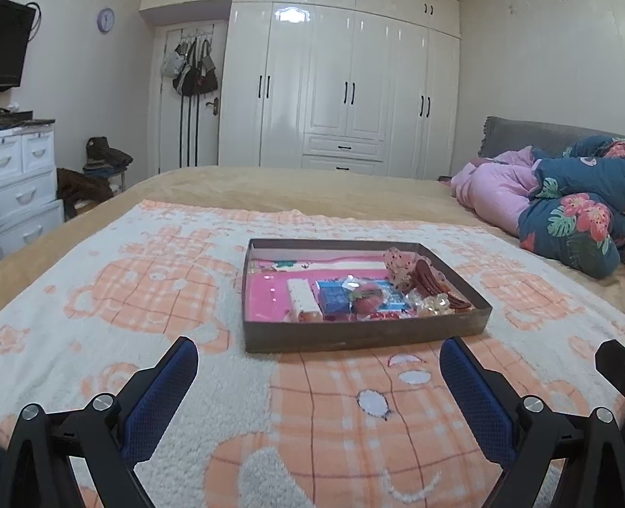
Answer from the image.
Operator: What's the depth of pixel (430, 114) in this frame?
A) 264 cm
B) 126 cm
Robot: A
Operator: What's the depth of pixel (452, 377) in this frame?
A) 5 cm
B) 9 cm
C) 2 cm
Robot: B
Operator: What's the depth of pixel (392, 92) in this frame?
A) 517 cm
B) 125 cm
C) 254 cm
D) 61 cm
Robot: C
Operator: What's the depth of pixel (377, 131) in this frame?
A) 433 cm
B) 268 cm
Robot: B
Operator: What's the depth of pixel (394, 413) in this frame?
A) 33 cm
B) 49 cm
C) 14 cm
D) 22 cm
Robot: D
